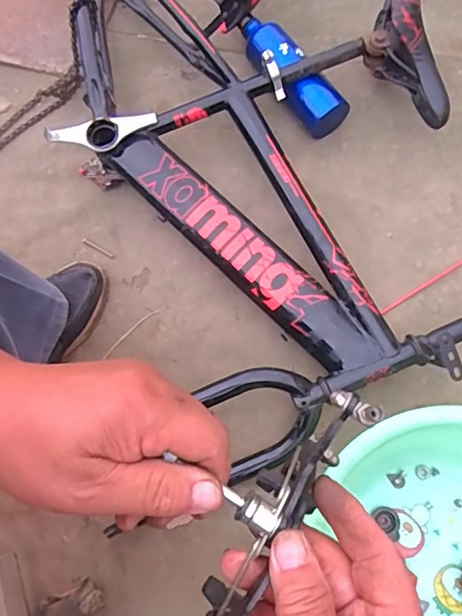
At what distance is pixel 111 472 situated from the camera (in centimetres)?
23.4

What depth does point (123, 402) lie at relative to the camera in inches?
9.45

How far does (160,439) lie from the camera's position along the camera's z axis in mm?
241

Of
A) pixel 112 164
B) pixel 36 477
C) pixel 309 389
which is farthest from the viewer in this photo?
pixel 112 164

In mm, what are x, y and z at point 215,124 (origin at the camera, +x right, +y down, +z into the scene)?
(-24, -291, 834)

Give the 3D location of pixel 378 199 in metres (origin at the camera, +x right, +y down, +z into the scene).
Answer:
(0.223, -0.164, 0.801)

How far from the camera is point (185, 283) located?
0.775 metres

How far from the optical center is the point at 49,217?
2.624 ft

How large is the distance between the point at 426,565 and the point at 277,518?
1.749ft

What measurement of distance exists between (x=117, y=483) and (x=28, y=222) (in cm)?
65.4

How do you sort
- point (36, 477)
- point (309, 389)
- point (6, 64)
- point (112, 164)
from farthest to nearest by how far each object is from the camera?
1. point (6, 64)
2. point (112, 164)
3. point (309, 389)
4. point (36, 477)

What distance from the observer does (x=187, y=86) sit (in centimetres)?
84.4

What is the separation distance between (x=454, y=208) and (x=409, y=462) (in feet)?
1.233

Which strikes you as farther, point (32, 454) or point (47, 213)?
point (47, 213)

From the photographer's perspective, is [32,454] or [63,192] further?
[63,192]

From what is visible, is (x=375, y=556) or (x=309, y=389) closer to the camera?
(x=375, y=556)

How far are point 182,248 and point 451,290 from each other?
0.394 m

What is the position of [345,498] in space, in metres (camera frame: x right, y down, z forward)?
(0.056, 0.093, 0.260)

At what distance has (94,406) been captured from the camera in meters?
0.238

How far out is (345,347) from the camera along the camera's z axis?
27.16 inches

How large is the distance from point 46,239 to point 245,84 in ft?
1.217

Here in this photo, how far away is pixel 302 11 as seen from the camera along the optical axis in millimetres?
866

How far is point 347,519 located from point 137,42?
84.5 cm
